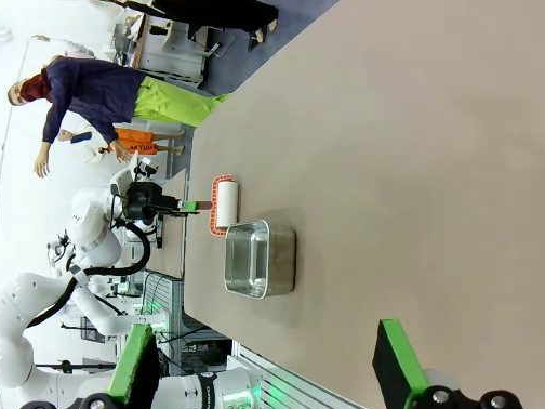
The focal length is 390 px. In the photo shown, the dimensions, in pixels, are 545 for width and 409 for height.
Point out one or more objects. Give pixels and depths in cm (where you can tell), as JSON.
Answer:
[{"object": "table", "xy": [443, 126], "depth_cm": 38.5}, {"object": "pan", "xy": [260, 259]}]

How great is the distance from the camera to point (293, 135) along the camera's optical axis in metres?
0.672

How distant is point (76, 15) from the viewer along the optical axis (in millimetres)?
4067

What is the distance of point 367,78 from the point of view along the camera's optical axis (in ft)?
1.663

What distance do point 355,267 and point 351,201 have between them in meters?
0.087

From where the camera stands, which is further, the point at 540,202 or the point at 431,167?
the point at 431,167

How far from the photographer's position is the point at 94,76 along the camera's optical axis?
205.0 cm

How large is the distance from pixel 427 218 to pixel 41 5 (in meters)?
5.166

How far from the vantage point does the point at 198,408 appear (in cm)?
94.1

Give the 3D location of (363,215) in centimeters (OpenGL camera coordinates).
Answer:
(11.6, -1.4, -48.9)

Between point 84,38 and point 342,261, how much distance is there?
4999 mm

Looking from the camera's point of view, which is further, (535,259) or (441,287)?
(441,287)

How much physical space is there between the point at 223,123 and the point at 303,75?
394mm

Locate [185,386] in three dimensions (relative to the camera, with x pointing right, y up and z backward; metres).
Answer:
(-0.230, -0.475, -0.938)

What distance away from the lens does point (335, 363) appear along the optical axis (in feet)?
1.642

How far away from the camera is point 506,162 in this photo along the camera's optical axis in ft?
1.032

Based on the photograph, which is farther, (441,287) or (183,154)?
(183,154)

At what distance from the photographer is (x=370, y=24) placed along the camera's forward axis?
50.5cm
